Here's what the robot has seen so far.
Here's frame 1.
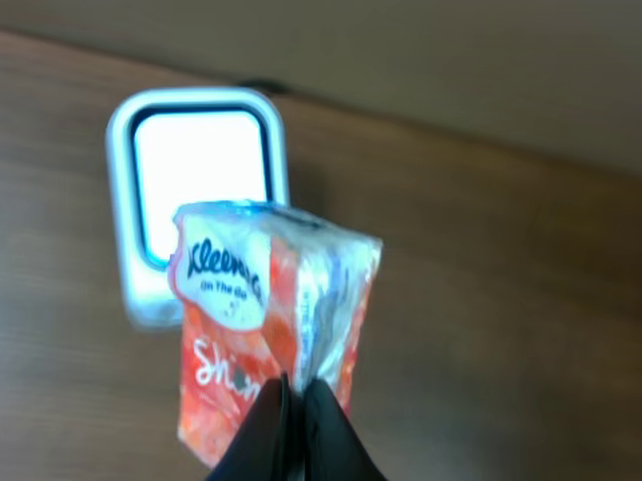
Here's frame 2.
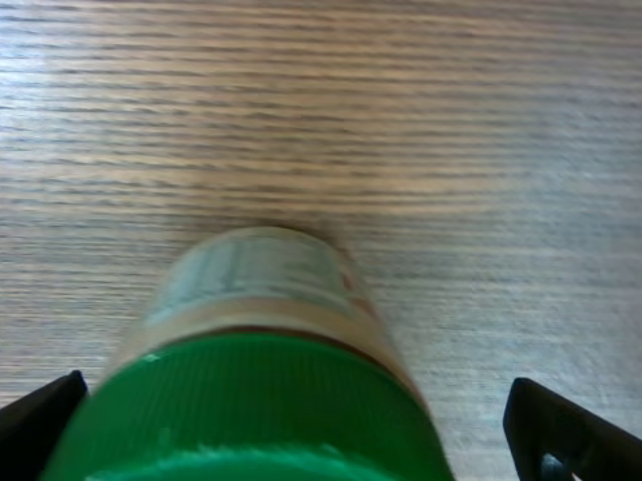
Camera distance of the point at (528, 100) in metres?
0.120 m.
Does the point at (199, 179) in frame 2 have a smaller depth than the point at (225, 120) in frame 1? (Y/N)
Y.
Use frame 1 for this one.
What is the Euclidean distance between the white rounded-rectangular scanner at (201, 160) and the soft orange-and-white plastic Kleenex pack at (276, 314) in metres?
0.154 m.
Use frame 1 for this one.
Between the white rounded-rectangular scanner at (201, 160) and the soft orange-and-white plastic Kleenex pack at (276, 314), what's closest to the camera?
The soft orange-and-white plastic Kleenex pack.
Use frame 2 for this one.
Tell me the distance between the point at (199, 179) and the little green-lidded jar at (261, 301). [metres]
0.053 m.
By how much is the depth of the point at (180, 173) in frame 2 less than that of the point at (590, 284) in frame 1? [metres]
0.263 m.
